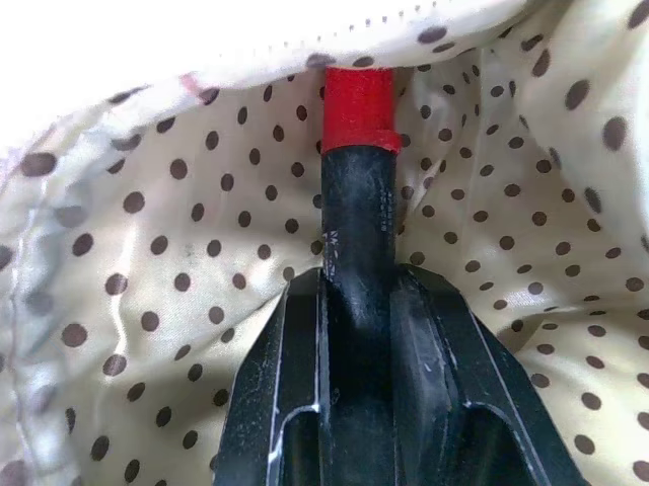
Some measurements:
> Which of these two is further from the camera: the point at (384, 142), the point at (469, 228)?
The point at (469, 228)
